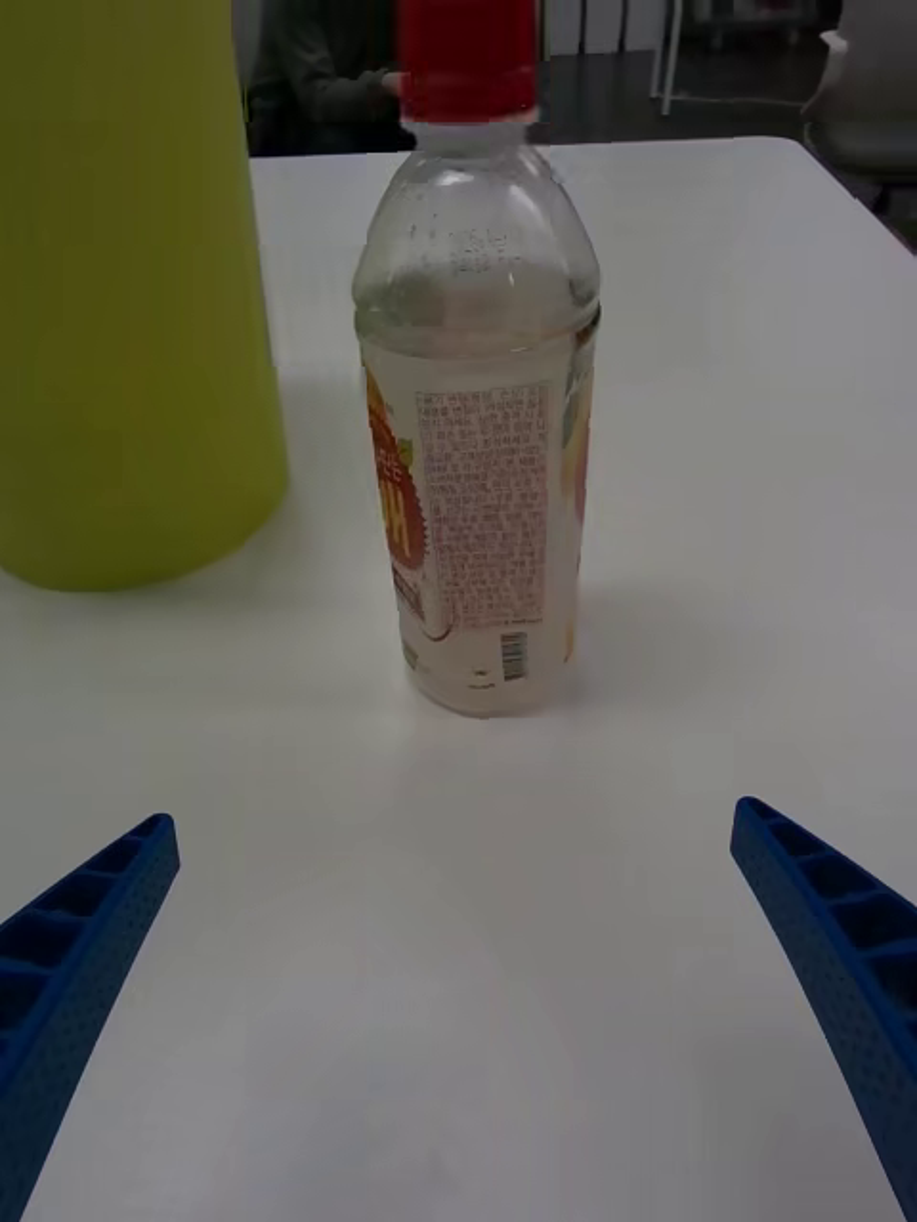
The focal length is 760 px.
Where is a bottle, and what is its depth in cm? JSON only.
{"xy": [486, 438], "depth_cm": 20.2}
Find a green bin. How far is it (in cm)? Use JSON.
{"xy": [128, 304], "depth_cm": 26.6}
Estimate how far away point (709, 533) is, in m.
0.344
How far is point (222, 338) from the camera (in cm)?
30.5
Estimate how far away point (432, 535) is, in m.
0.226
